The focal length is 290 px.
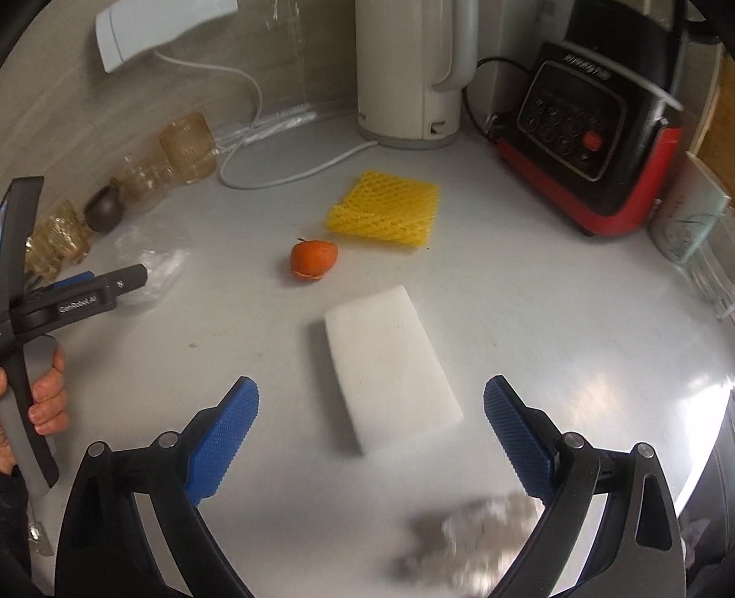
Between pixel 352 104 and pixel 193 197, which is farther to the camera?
pixel 352 104

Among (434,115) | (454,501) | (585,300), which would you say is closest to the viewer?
(454,501)

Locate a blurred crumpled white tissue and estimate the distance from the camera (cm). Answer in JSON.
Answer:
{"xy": [471, 532], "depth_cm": 10.4}

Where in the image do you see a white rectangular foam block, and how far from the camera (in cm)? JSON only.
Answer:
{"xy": [390, 357], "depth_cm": 17.2}

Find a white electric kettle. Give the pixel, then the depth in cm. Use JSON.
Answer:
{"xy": [404, 68], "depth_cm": 25.0}

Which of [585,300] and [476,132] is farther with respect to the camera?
[476,132]

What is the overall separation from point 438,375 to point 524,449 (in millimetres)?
92

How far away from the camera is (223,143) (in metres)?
0.368

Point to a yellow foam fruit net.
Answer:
[387, 207]

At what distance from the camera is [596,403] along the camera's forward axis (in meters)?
0.157

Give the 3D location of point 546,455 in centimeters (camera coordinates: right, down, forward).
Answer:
(5.0, 4.4, 6.1)

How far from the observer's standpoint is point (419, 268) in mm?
233

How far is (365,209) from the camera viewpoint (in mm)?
254

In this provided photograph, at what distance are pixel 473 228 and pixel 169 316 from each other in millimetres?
293

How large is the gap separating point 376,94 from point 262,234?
8.78 inches

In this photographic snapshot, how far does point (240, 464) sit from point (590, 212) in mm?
370

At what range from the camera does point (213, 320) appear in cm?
21.7

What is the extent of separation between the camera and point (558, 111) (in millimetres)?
204

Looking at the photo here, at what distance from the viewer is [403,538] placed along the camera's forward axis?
0.418 ft

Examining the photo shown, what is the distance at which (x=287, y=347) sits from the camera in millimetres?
201

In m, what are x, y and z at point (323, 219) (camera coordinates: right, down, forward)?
(-0.043, -0.077, 0.272)
